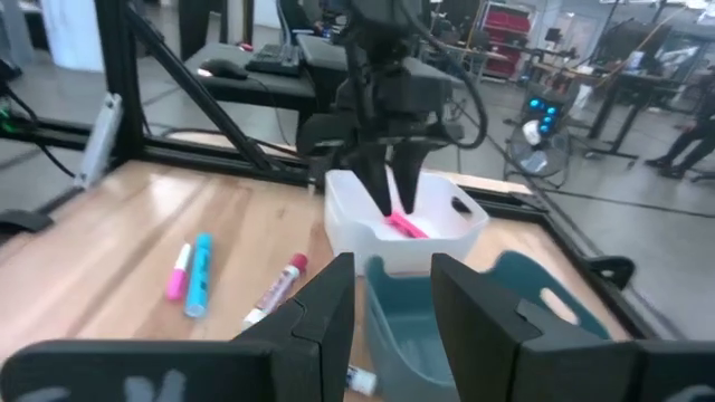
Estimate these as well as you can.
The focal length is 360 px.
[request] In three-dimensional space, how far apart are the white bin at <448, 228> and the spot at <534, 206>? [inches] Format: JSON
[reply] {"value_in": 9.4}
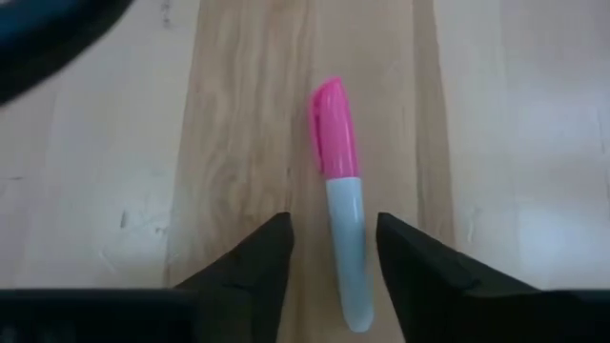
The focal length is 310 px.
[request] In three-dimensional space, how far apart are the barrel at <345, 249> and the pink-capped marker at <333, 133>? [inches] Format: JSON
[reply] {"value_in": 1.4}
